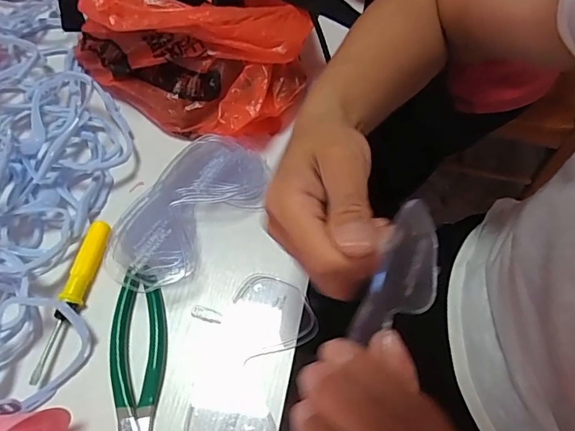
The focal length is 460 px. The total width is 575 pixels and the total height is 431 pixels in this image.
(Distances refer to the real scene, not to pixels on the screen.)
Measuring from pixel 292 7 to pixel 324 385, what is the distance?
1.190ft

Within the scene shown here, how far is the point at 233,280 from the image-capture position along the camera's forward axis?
0.38 m

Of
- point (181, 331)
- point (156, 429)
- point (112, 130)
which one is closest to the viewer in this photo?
point (156, 429)

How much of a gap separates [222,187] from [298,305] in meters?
0.12

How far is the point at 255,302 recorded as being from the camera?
369 millimetres

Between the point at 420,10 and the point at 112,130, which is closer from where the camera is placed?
the point at 420,10

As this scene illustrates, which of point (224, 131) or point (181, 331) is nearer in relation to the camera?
point (181, 331)

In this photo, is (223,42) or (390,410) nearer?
(390,410)

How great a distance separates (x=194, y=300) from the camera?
1.208 feet

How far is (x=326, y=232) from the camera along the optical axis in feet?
0.72

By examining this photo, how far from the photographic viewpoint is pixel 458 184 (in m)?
1.27

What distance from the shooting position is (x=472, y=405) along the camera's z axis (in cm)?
41.8

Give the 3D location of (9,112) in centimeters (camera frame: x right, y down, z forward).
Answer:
(-26.4, -9.8, 43.4)

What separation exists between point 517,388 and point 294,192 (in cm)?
27.7

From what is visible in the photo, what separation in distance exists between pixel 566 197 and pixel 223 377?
262 millimetres

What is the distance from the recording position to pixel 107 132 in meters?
0.44

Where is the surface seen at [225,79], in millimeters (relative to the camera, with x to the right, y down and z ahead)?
(-56, -123, 412)

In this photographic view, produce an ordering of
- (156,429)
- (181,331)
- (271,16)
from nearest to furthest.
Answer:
(156,429) → (181,331) → (271,16)

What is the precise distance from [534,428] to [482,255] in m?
0.15

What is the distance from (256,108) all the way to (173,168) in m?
0.09

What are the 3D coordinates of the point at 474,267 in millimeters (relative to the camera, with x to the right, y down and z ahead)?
(180, 50, 442)

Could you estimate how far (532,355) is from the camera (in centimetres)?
32.1

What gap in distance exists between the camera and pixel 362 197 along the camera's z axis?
0.22 m
